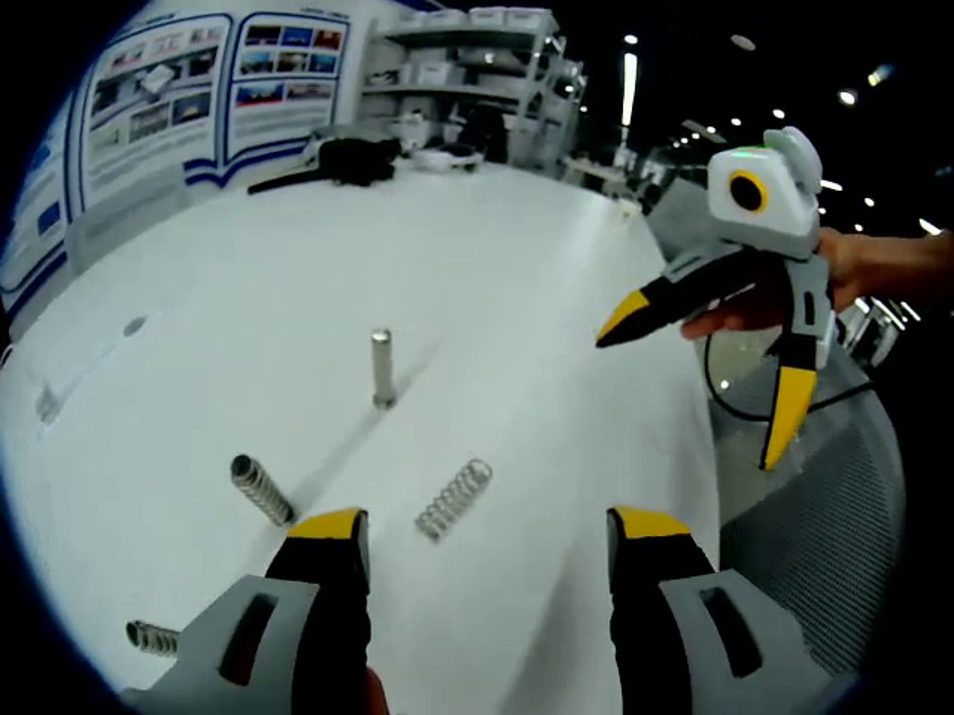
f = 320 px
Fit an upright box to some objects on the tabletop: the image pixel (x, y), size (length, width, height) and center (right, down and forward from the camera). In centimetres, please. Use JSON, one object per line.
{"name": "silver metal cylinder", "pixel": [248, 474], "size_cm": [1.4, 1.1, 5.6], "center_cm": [-9.8, 6.5, 11.4]}
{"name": "silver metal cylinder", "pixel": [383, 393], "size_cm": [1.3, 0.9, 5.7], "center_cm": [-5.7, 1.0, 18.6]}

